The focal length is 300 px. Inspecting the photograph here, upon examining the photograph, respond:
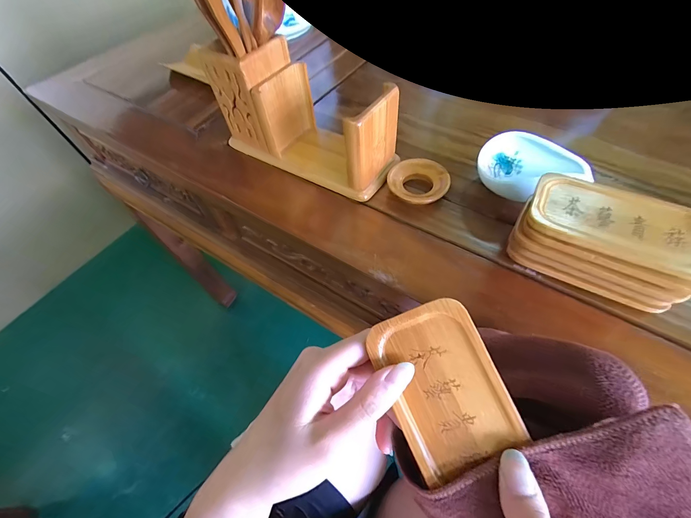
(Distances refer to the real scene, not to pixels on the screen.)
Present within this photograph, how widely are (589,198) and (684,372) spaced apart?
0.129m

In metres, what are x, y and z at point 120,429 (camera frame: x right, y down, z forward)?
(-0.887, 0.674, 1.199)

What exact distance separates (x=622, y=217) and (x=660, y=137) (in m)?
0.227

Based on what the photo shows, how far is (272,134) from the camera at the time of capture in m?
0.313

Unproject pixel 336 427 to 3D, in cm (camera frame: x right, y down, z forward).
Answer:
(-0.4, 8.5, 15.4)

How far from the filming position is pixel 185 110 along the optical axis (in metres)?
0.426

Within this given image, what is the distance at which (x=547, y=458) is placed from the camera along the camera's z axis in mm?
145

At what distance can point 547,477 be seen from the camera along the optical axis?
0.144 metres

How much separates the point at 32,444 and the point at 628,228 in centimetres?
175.6

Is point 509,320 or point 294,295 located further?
point 294,295

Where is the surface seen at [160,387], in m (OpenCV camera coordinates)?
(-0.793, 0.554, 1.306)

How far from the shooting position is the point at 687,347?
0.680 feet

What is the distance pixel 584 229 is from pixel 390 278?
135 millimetres

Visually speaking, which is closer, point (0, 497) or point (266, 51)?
point (266, 51)

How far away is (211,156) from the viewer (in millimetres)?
378

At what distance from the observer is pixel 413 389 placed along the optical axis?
0.168 metres

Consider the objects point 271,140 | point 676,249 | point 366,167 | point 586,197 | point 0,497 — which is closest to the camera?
point 676,249

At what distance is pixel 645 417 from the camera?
0.130 m

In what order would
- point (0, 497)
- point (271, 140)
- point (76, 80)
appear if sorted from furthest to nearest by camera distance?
point (0, 497)
point (76, 80)
point (271, 140)

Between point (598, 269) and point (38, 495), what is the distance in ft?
5.718

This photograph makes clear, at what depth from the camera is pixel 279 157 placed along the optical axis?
33.2 cm

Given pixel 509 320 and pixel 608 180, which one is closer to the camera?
pixel 509 320

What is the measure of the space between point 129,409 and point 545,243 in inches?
64.27
